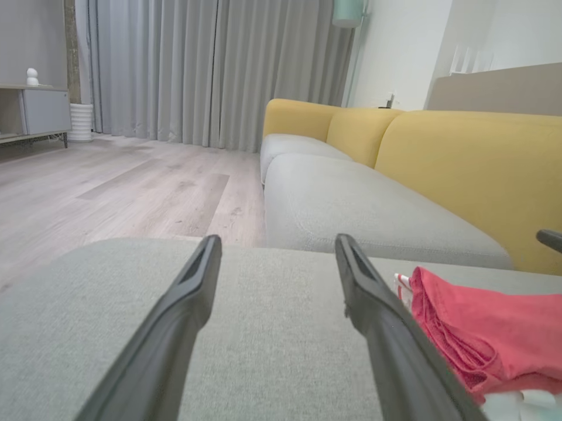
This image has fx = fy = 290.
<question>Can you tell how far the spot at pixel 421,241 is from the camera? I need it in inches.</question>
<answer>The depth is 25.2 inches.</answer>
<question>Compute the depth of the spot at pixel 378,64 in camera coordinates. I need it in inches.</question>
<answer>About 101.9 inches from the camera.</answer>
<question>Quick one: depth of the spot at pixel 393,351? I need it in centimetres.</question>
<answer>6.2 centimetres or so.</answer>
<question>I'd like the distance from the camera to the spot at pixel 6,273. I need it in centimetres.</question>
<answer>Around 82.1 centimetres.</answer>
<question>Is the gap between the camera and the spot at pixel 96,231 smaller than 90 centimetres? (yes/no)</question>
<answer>No</answer>
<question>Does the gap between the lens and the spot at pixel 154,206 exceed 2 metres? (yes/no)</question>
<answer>No</answer>
